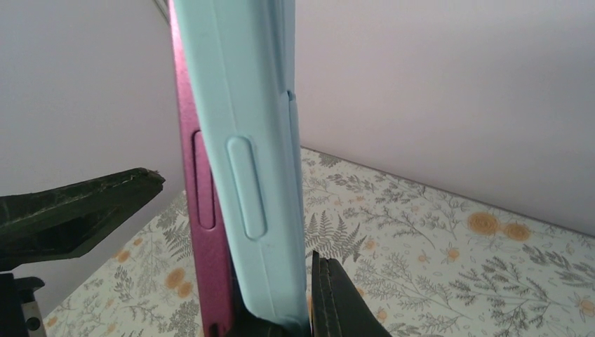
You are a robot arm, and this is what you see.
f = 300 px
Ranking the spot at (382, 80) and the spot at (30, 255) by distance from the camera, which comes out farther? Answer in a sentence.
That would be the spot at (382, 80).

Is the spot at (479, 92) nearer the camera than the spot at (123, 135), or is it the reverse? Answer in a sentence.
It's the spot at (479, 92).

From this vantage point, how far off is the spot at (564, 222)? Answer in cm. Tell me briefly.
Approximately 39.4 cm.

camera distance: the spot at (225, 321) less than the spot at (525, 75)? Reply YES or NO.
YES

